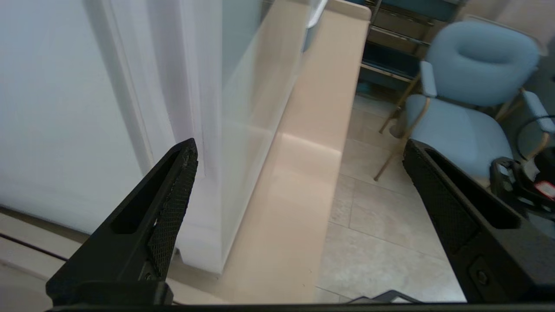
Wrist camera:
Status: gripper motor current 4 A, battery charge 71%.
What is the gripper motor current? 4 A
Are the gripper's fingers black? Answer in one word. Yes
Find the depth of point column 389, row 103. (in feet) 7.3 feet.
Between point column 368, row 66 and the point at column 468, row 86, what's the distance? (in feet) 2.5 feet.
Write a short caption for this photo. Gripper above a beige ledge and tiled floor
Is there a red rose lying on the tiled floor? No, there is no red rose on the floor.
